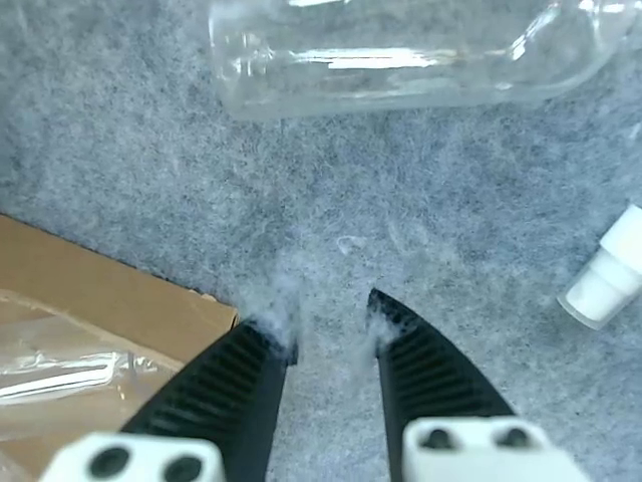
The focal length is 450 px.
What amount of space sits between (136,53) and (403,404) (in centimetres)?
12.0

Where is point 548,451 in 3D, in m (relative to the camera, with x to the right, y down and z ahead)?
(0.036, 0.033, 0.072)

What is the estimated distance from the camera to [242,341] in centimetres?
11.2

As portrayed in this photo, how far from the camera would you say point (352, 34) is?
0.129m

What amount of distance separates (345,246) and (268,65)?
0.065 metres

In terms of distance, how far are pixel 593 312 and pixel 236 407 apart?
0.129 m

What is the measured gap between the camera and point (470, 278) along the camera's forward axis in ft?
0.548

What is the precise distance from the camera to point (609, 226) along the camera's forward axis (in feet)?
0.511

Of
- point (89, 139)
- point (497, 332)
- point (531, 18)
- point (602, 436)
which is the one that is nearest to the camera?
point (531, 18)

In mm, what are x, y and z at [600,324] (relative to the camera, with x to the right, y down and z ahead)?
(98, 29, 159)

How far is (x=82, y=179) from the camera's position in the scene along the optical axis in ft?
0.502

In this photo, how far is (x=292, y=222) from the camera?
158mm

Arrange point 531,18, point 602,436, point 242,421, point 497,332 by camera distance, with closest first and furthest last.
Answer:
point 242,421 < point 531,18 < point 497,332 < point 602,436

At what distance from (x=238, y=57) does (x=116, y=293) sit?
0.278 feet

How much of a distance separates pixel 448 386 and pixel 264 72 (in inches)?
3.93

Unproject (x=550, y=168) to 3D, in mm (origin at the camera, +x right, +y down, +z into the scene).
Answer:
(74, -24, 147)

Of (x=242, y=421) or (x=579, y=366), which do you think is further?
(x=579, y=366)

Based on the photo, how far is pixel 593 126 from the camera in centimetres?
14.0

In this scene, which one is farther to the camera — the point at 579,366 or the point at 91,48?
the point at 579,366

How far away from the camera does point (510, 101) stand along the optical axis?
0.450 ft

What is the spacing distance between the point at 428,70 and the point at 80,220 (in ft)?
0.416

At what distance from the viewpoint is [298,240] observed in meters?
0.162
